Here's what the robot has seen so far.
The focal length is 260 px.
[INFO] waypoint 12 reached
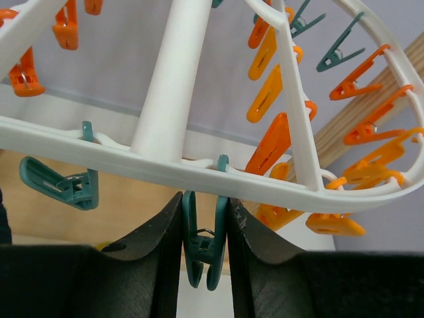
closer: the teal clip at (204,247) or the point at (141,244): point at (141,244)
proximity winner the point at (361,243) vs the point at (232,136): point at (361,243)
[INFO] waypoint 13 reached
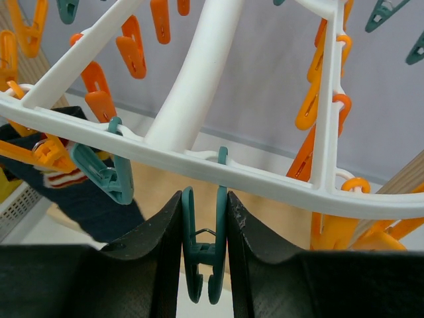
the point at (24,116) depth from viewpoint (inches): 5.7
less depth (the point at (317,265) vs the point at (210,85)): point at (317,265)
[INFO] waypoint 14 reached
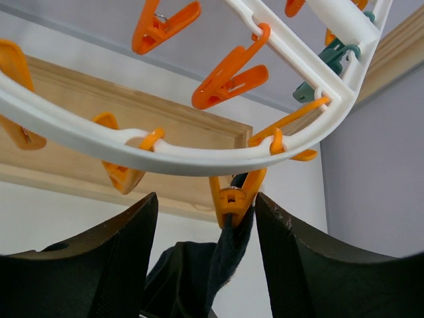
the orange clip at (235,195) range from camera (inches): 5.2
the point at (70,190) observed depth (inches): 17.8
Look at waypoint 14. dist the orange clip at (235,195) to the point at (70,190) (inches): 16.3
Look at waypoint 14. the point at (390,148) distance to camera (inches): 23.8
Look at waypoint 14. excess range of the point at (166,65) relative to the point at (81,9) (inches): 4.1
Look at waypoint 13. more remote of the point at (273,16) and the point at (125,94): point at (125,94)
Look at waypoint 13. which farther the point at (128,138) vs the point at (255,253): point at (128,138)
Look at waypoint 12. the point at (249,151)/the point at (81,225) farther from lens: point at (249,151)
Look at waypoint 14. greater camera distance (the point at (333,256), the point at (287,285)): point at (287,285)
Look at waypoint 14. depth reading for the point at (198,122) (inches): 24.3
